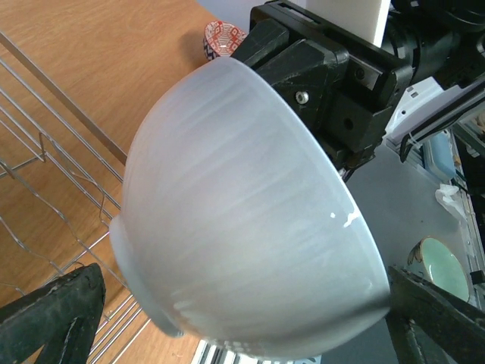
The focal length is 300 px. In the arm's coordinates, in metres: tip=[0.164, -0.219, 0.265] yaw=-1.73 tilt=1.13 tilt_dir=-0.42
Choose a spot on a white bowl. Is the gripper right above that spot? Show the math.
White bowl: at (245, 248)
Where the gripper would land: (242, 284)
Error right in the picture: about -0.012 m
Error up in the picture: about 0.001 m
Picture right, in the arm's axes = (cos(yaw), sin(yaw)) = (cos(-1.73), sin(-1.73)) = (-0.159, -0.987)
Picture up, in the arm's axes = (-sin(yaw), cos(yaw)) = (0.987, -0.159)
Move = error right * picture right + error up * picture up = -0.012 * (-0.159, -0.987) + 0.001 * (0.987, -0.159) = (0.003, 0.012) m
Goal = tip + move = (0.164, -0.219) + (0.003, 0.012) = (0.167, -0.207) m
Length of the move = sqrt(0.003^2 + 0.012^2) = 0.012 m
Lined up (within 0.02 m)? 0.012 < 0.02, so yes
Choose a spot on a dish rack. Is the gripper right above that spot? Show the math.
Dish rack: at (61, 166)
Where the gripper would land: (242, 284)
Error right in the picture: about -0.101 m
Error up in the picture: about 0.177 m
Picture right, in the arm's axes = (cos(yaw), sin(yaw)) = (cos(-1.73), sin(-1.73)) = (-0.159, -0.987)
Picture up, in the arm's axes = (-sin(yaw), cos(yaw)) = (0.987, -0.159)
Move = error right * picture right + error up * picture up = -0.101 * (-0.159, -0.987) + 0.177 * (0.987, -0.159) = (0.191, 0.072) m
Goal = tip + move = (0.164, -0.219) + (0.191, 0.072) = (0.355, -0.147) m
Length of the move = sqrt(0.191^2 + 0.072^2) = 0.204 m
Lined up (within 0.02 m)? 0.204 >= 0.02, so no
